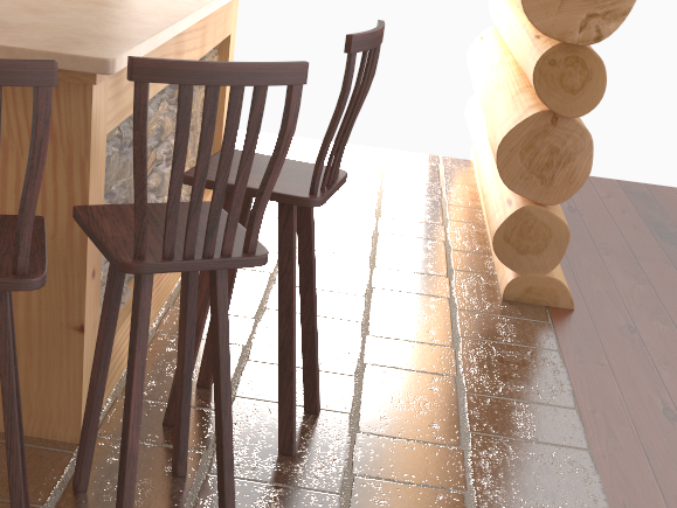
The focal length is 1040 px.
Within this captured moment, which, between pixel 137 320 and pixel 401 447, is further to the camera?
pixel 401 447

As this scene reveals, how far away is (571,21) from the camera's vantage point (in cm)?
431

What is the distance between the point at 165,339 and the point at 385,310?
1037 mm

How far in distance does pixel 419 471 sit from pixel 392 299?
1445 millimetres

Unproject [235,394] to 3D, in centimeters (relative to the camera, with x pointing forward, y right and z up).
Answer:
(360, -36, -49)

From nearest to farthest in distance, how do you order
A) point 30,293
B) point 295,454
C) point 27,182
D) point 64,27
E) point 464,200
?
point 27,182 → point 64,27 → point 30,293 → point 295,454 → point 464,200

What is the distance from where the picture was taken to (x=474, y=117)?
688 cm

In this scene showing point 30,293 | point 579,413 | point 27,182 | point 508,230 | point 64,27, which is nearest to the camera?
point 27,182

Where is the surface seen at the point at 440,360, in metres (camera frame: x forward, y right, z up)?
(4.09, 0.40, -0.42)

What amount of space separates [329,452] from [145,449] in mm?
587

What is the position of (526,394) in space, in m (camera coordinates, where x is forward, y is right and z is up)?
(3.90, 0.70, -0.53)

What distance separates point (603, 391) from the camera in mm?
4012

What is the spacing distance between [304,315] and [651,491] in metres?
1.25

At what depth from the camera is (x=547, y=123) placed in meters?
4.53

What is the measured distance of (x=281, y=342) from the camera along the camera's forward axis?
3169 mm

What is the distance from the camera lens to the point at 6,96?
9.21 ft

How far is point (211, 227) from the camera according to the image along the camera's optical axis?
237cm

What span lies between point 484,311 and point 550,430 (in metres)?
1.06

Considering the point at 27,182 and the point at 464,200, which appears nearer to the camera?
the point at 27,182

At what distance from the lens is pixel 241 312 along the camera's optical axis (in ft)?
14.1

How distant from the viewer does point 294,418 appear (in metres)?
3.22

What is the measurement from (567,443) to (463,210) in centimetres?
266

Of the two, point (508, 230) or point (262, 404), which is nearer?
point (262, 404)
